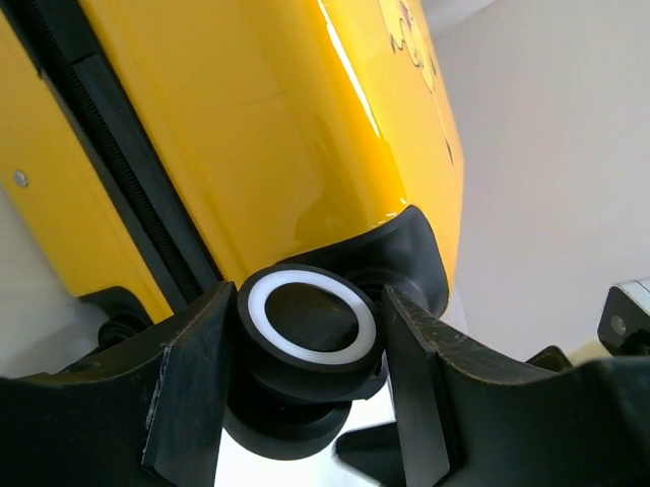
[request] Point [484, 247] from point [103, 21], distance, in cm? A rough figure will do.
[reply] 68 centimeters
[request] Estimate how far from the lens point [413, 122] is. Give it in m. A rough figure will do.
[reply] 0.23 meters
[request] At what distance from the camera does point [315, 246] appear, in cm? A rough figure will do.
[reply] 18 centimeters
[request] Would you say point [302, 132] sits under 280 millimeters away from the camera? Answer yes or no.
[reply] Yes
